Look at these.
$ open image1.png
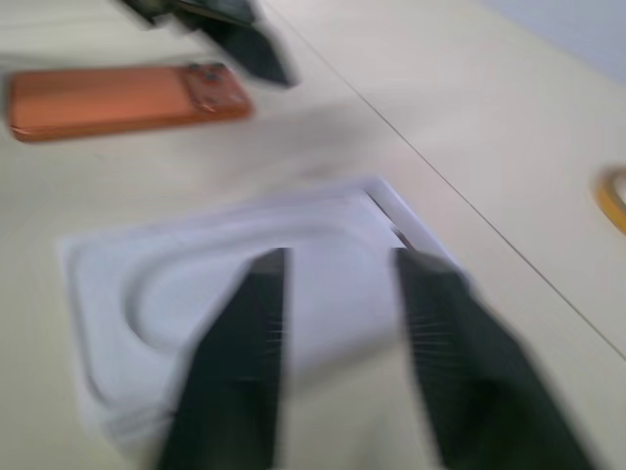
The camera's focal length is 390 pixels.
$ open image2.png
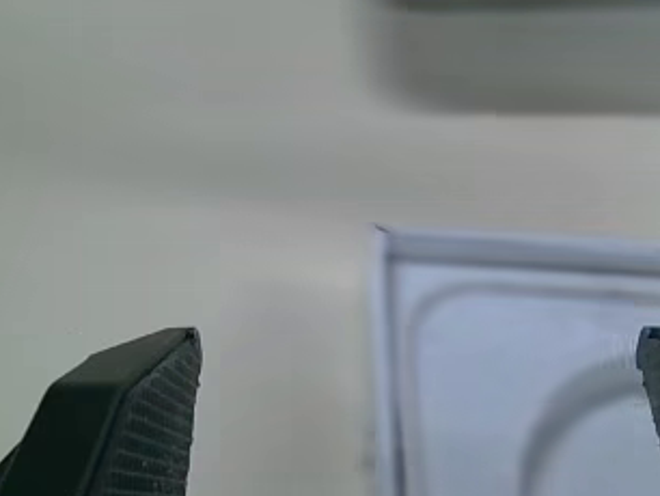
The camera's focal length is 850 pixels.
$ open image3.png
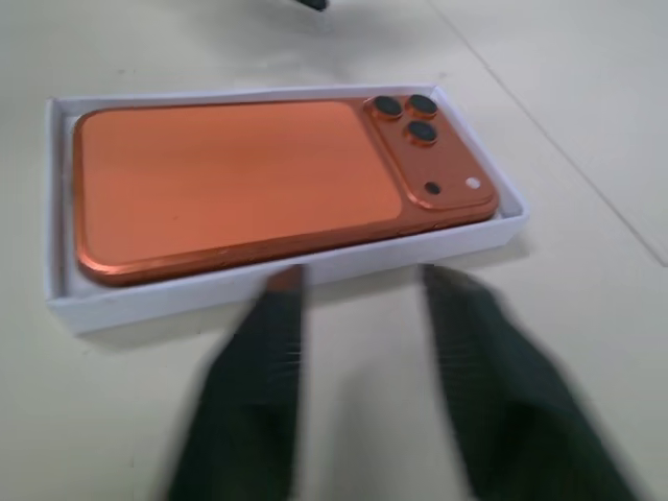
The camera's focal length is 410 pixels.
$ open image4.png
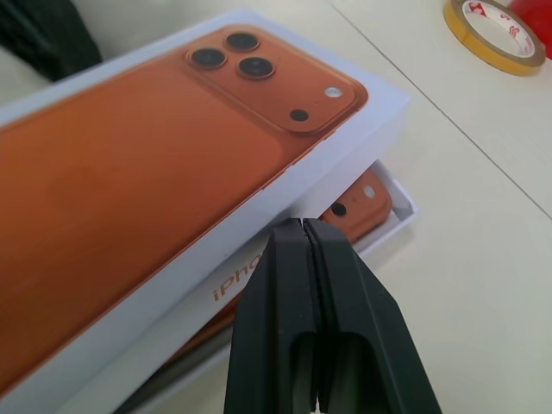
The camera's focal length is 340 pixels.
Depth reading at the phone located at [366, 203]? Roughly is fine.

15 centimeters

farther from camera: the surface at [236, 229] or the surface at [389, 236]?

the surface at [389, 236]

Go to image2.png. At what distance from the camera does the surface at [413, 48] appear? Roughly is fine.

20 centimeters

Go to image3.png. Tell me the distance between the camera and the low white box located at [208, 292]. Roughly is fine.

12 centimeters

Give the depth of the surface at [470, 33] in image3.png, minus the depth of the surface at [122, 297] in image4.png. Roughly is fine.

23 centimeters

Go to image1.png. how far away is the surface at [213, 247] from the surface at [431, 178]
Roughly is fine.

17 centimeters

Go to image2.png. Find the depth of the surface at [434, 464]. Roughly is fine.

14 centimeters

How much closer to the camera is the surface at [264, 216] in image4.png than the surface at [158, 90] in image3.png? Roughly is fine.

11 centimeters

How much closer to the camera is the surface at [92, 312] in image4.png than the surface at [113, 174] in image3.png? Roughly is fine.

6 centimeters

